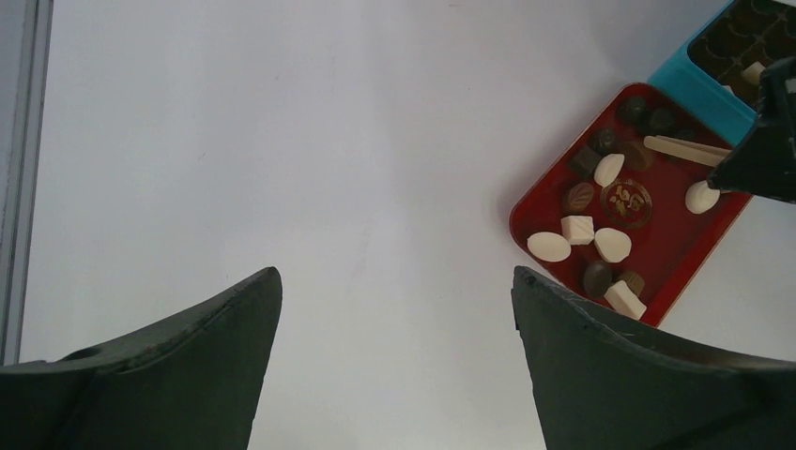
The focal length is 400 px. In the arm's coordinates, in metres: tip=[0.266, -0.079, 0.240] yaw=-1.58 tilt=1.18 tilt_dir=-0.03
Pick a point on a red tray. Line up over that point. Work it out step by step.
Red tray: pixel (675, 239)
Spot straight below the gripper: (386, 318)
Offset right in the picture ≈ 0.289 m
Offset up in the picture ≈ 0.076 m
Picture right, in the arm's axes = (cos(yaw), sin(yaw)) = (cos(-1.58), sin(-1.58)) = (-0.009, -1.000)
Picture up, in the arm's axes = (-sin(yaw), cos(yaw)) = (1.000, -0.009)
Move = offset right * picture right + offset up * picture up = 0.289 * (-0.009, -1.000) + 0.076 * (1.000, -0.009) = (0.073, -0.290) m
New position = tip + move = (0.266, -0.079) + (0.073, -0.290) = (0.339, -0.369) m
Distance to move = sqrt(0.073^2 + (-0.290)^2) = 0.299 m
Already lined up (within 0.02 m)? 0.299 >= 0.02, so no
